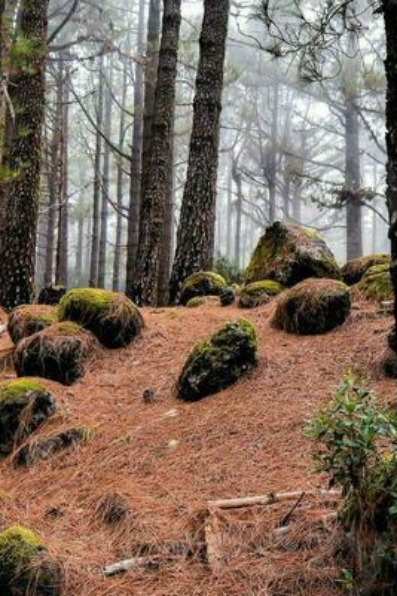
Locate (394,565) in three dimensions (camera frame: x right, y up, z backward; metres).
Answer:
(0.68, -0.90, -2.31)

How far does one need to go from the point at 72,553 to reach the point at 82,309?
118 inches

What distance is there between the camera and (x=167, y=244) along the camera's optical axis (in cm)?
1192

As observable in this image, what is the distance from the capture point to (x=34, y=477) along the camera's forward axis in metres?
3.80

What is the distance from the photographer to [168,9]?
30.6 feet

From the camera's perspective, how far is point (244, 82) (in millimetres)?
25210

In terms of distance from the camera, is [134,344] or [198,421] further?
[134,344]

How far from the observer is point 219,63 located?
26.3 feet

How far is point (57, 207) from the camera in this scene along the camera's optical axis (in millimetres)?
16037

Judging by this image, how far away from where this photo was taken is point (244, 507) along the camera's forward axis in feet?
10.0

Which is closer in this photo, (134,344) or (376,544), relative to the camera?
(376,544)

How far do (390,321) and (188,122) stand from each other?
20.9 metres

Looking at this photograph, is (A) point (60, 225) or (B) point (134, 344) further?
(A) point (60, 225)

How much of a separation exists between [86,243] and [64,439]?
34.3 m

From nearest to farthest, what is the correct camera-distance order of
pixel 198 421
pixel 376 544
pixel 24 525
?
pixel 376 544
pixel 24 525
pixel 198 421

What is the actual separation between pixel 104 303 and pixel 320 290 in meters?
1.86

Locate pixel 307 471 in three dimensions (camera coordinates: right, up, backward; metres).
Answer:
(0.53, -0.83, -3.24)

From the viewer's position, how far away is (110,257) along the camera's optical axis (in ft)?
122

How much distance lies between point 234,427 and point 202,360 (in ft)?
2.35

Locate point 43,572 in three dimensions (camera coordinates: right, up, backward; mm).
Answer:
(-590, -1026, -2573)

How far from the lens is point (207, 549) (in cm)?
281

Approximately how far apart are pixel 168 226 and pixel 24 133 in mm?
4712

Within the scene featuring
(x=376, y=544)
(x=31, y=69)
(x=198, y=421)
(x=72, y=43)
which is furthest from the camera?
(x=72, y=43)
